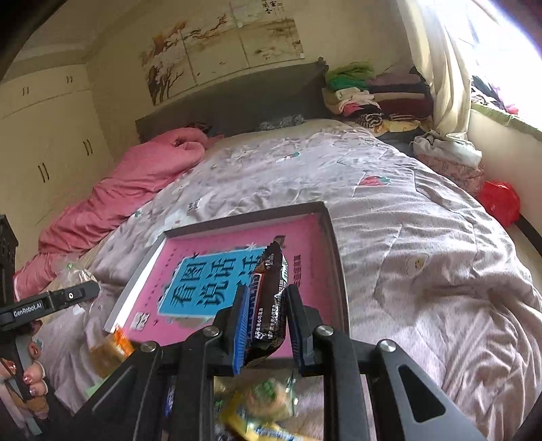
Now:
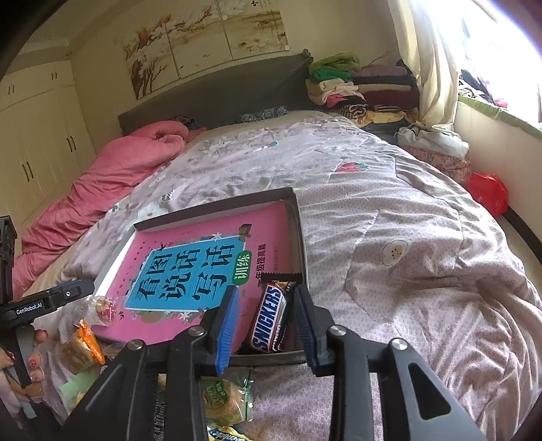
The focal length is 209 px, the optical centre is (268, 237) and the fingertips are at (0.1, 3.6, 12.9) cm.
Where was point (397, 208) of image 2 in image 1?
[418, 222]
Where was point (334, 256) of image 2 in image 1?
[365, 267]
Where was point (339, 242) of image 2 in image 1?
[368, 254]
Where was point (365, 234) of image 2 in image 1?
[391, 247]
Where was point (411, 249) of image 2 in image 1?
[431, 261]
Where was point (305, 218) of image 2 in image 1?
[335, 231]
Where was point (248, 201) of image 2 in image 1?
[280, 213]
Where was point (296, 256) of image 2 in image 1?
[331, 267]
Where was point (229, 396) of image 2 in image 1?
[277, 394]
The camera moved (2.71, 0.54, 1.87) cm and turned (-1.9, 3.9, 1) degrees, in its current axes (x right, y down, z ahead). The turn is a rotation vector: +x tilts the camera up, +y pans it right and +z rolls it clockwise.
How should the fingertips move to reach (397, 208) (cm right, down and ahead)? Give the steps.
Match in image 1: (418, 222)
Lens distortion: too large to triangulate
Depth by eye ≈ 23.3 cm
Right of the camera ≈ 16.8 cm
Down from the camera ≈ -3.8 cm
Offset = (right, down, depth) − fingertips = (16.8, -3.8, 23.3) − (0.1, 3.6, 12.9) = (16.7, -7.4, 10.4) cm
Would the fingertips close on that exact spot? no
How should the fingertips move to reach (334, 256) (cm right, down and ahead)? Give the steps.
Match in image 1: (365, 267)
Lens distortion: too large to triangulate
Depth by eye ≈ 20.0 cm
Right of the camera ≈ 6.6 cm
Down from the camera ≈ 1.9 cm
Offset = (right, down, depth) − fingertips = (6.6, 1.9, 20.0) − (0.1, 3.6, 12.9) = (6.5, -1.7, 7.1) cm
Would the fingertips close on that exact spot? no
